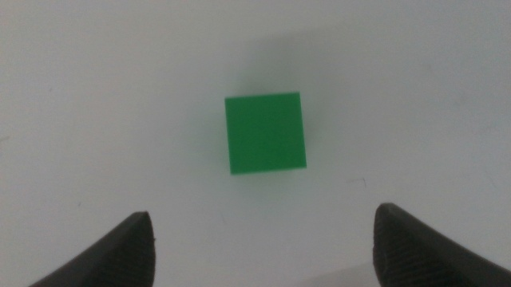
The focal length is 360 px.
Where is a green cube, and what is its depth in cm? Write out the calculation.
Location: (265, 126)
Edge pixels: (228, 136), (303, 129)
Span in the image = sqrt((303 - 228)^2 + (136 - 129)^2) = 75 px
Real span: about 4.7 cm
Depth = focal length * real span / span in the image = 360 * 4.7 / 75 = 22.6 cm
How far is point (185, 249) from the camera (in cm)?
27.1
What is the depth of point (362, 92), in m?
0.29
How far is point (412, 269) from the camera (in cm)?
9.4
